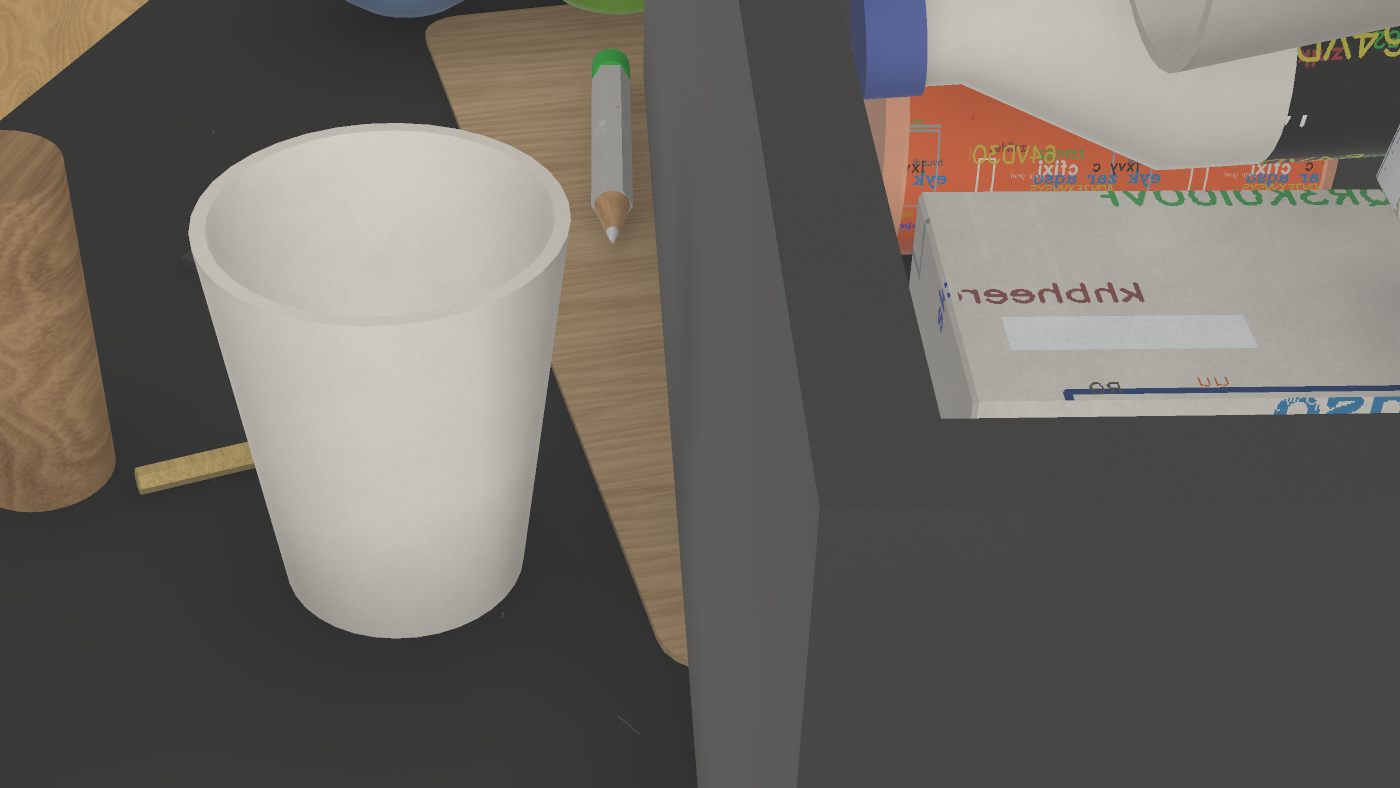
the pencil near column 611, row 140 depth from viewpoint (centimeters): 57.3
the surface at column 374, row 410 depth from viewpoint (centimeters): 38.9
the cup near column 397, row 400 depth from viewpoint (centimeters): 38.7
the surface at column 15, row 711 depth from viewpoint (centimeters): 41.5
the surface at column 1163, row 150 depth from viewpoint (centimeters): 45.3
